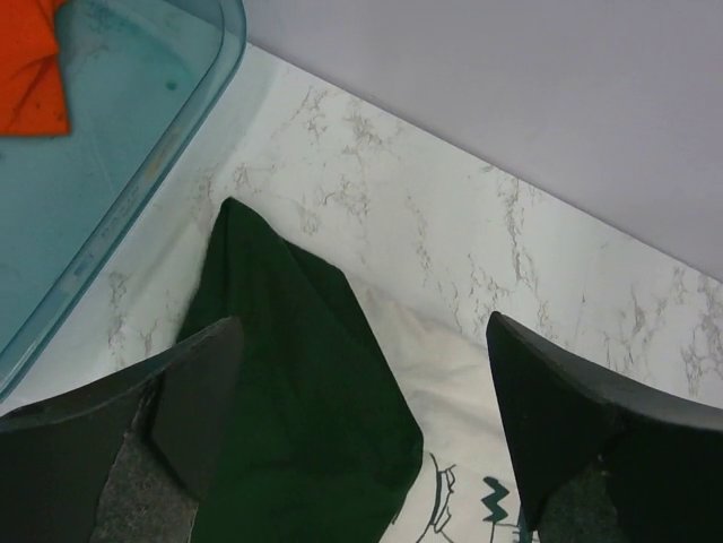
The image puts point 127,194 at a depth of 25.7 centimetres.
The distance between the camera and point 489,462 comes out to 37.4 centimetres.
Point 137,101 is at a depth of 34.9 centimetres.
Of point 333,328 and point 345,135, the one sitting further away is point 345,135.
